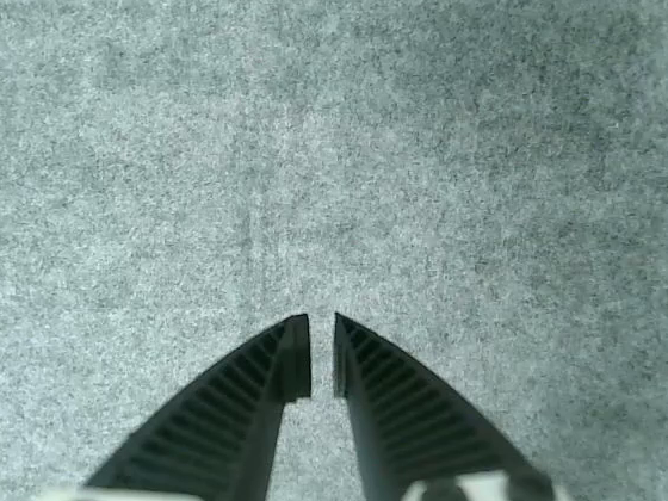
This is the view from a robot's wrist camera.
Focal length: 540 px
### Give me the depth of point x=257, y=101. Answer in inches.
8.5 in

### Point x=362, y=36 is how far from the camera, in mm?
209 mm

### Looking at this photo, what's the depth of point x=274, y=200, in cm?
22.7 cm

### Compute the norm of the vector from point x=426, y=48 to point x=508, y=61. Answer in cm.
3.2 cm

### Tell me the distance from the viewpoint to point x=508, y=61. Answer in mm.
209 mm

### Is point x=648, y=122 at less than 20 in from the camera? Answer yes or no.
yes

